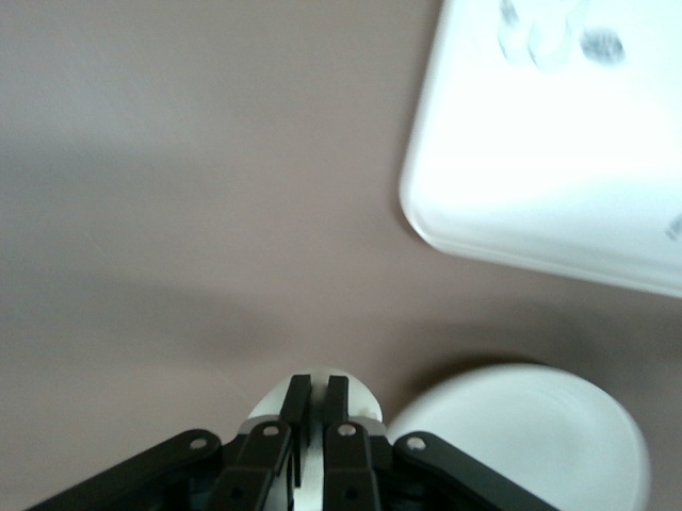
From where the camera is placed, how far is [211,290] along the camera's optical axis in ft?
0.877

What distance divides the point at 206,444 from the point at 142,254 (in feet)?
0.598

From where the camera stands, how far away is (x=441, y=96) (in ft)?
0.806

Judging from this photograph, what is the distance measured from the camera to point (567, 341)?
291 millimetres

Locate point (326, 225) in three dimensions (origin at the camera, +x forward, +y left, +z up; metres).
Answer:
(0.263, 0.011, 0.022)

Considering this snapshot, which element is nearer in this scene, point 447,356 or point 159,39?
point 159,39

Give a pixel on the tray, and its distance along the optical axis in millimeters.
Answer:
(554, 160), 258 millimeters

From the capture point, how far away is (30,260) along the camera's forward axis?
25.6cm

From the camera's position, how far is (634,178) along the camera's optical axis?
265mm

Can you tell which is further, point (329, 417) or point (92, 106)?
point (92, 106)

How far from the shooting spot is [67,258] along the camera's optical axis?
0.257 m

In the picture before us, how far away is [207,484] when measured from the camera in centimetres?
10.7

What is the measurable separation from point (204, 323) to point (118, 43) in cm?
17.4

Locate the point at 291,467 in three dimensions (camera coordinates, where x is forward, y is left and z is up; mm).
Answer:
(121, 16, -61)

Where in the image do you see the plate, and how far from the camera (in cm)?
(533,427), 29.2 cm

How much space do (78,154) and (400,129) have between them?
194 millimetres

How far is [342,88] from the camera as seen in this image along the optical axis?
9.68 inches

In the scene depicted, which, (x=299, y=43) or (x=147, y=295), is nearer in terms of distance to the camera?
(x=299, y=43)

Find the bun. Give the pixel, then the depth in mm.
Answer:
(357, 397), 159 mm

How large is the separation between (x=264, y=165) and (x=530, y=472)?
286mm
